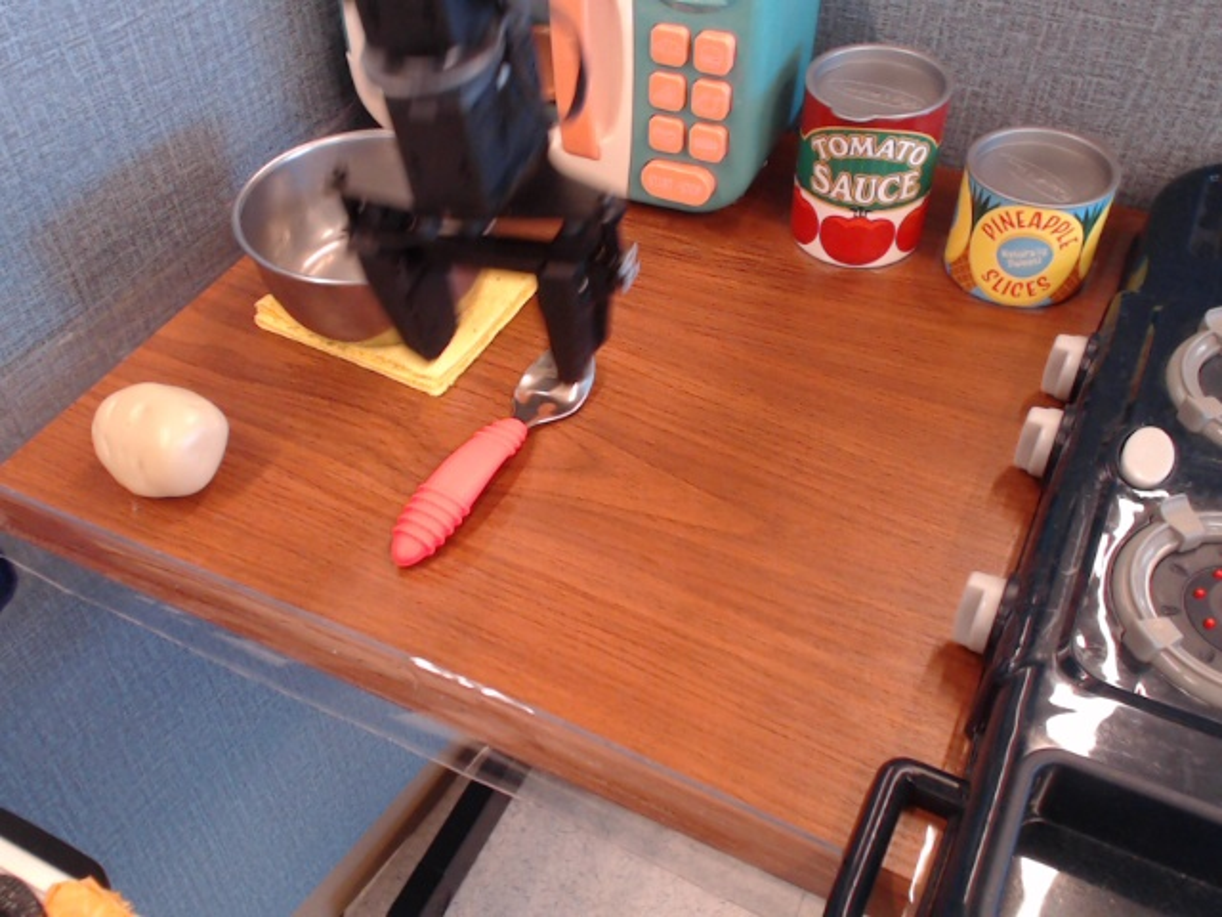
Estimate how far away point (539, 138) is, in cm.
36.2
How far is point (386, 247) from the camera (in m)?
0.369
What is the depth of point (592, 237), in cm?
35.0
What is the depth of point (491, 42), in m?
0.319
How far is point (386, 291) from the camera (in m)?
0.381
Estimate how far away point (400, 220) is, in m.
0.378
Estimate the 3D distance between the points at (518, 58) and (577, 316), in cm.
7.7
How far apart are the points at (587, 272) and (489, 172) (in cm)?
4.1
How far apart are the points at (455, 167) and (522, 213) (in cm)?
2.3
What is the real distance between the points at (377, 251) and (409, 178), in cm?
3.2
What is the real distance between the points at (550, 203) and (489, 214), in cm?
1.9
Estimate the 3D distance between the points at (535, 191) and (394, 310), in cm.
7.1
